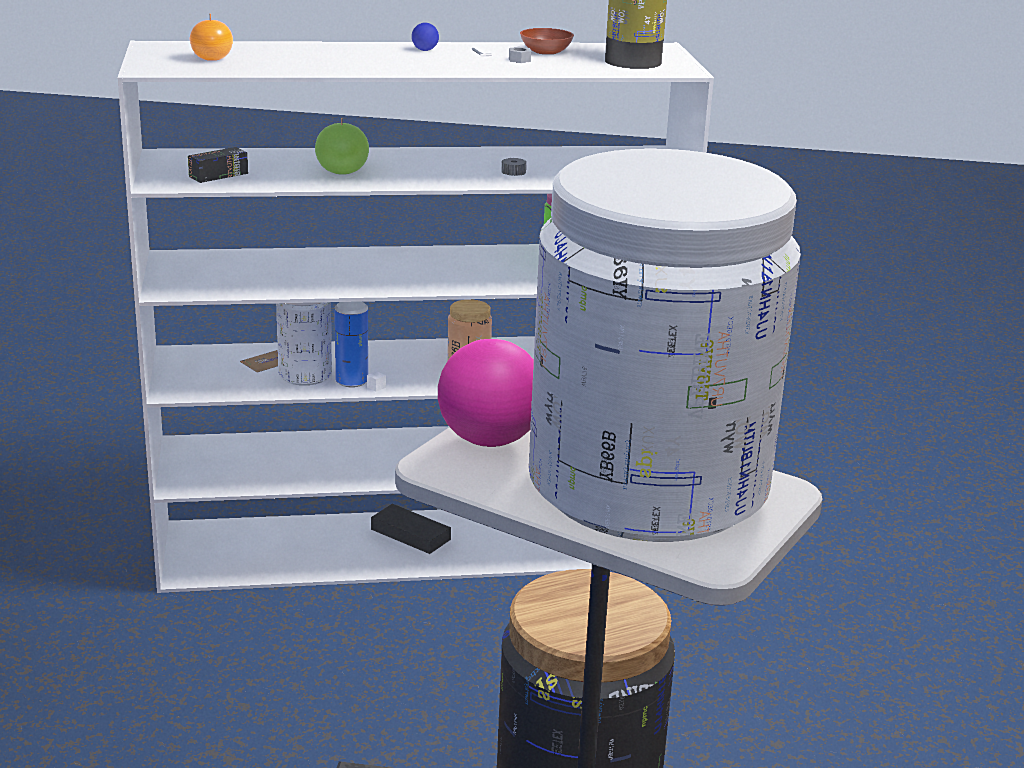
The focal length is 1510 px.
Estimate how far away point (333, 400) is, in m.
2.405
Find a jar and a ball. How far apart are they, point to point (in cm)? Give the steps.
Jar: pixel (661, 341), depth ≈ 46.8 cm
Ball: pixel (487, 392), depth ≈ 53.9 cm
Offset in the image plane ≈ 5.7 cm
Depth offset = 53.9 - 46.8 = 7.1 cm
Total distance = √(offset in the image plane² + depth offset²) = √(5.7² + 7.1²) = 9.1 cm
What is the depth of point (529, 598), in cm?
73.8
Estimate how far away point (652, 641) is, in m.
0.709
